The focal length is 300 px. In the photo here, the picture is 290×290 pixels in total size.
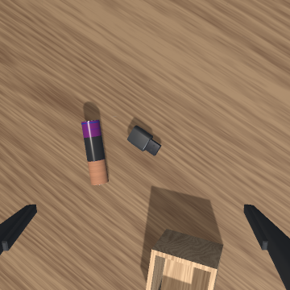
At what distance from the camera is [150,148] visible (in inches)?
11.55

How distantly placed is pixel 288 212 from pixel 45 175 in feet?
0.85

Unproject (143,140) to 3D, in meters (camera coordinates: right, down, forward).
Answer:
(-0.001, -0.004, 0.292)

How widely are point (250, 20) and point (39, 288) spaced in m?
0.38

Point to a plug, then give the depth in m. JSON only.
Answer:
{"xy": [143, 140], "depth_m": 0.292}

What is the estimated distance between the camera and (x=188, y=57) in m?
0.27

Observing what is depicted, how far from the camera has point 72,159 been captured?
1.104ft

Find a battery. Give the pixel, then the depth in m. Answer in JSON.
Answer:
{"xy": [95, 152], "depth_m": 0.305}

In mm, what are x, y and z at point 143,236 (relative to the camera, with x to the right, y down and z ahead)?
(-1, 96, 319)

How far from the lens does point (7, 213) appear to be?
15.11 inches

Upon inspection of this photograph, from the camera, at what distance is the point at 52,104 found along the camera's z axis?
0.34 metres

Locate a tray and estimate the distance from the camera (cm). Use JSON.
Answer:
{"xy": [187, 254], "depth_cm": 26.5}

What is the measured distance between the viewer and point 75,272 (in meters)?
0.36

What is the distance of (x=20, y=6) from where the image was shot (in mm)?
330

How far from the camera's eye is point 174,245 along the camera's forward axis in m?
0.28
